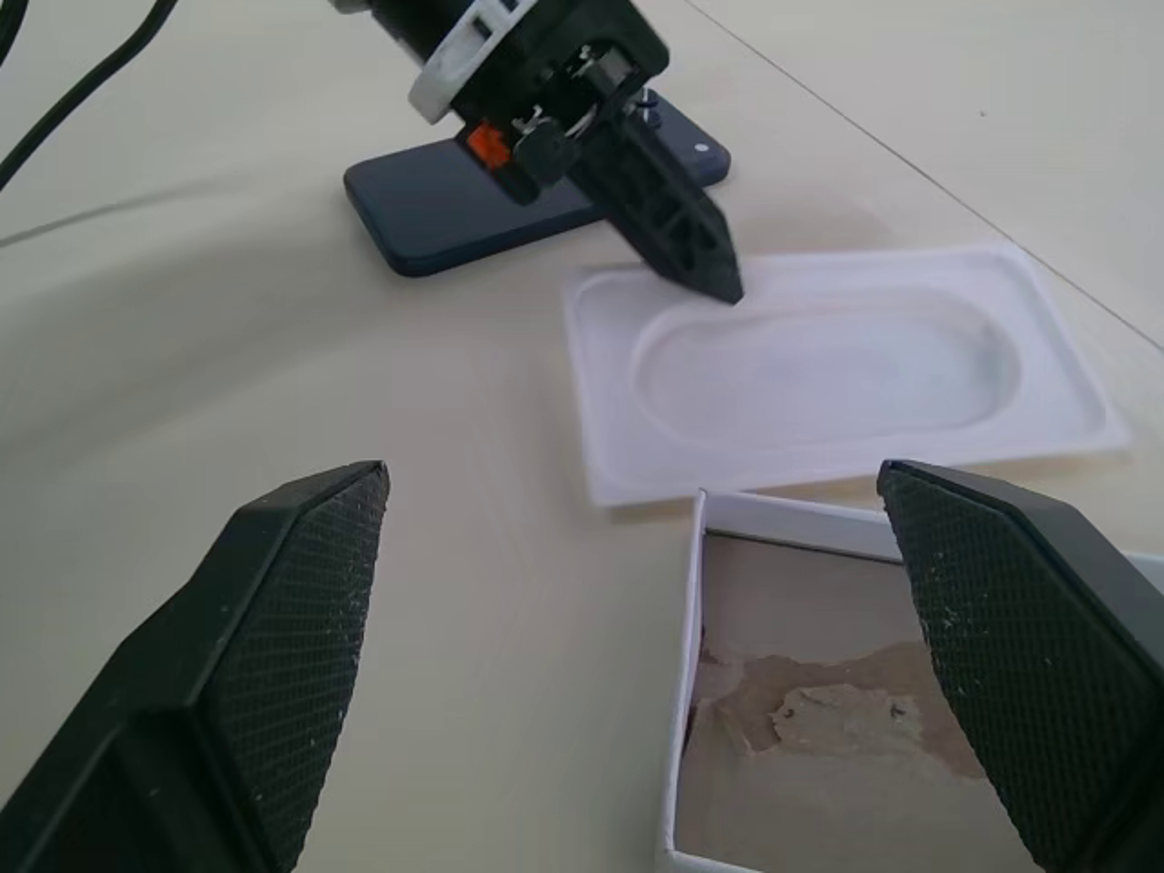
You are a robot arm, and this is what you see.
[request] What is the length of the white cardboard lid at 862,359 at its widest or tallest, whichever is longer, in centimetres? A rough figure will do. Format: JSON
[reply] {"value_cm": 18}
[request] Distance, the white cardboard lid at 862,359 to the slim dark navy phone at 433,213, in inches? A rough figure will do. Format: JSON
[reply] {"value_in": 7}
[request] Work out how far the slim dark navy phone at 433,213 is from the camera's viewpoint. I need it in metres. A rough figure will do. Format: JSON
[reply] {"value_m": 0.29}
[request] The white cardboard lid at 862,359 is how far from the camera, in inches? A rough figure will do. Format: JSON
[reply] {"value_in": 10}
